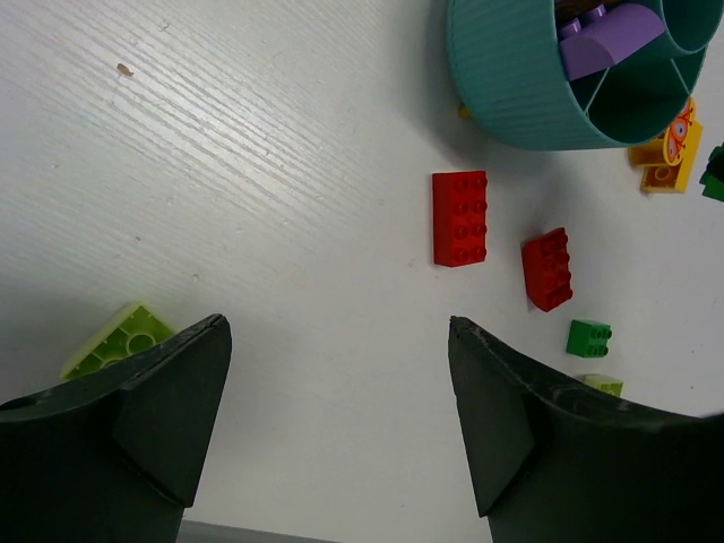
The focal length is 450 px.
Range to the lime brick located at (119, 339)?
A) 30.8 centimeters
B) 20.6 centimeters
B
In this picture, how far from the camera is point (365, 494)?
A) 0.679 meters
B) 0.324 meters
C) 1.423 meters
B
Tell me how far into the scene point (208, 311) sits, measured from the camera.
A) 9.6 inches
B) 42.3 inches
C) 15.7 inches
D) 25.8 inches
A
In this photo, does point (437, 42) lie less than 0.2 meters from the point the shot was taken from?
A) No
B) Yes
A
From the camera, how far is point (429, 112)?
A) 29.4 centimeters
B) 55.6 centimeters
A
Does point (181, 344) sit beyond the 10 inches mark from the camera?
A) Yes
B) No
B
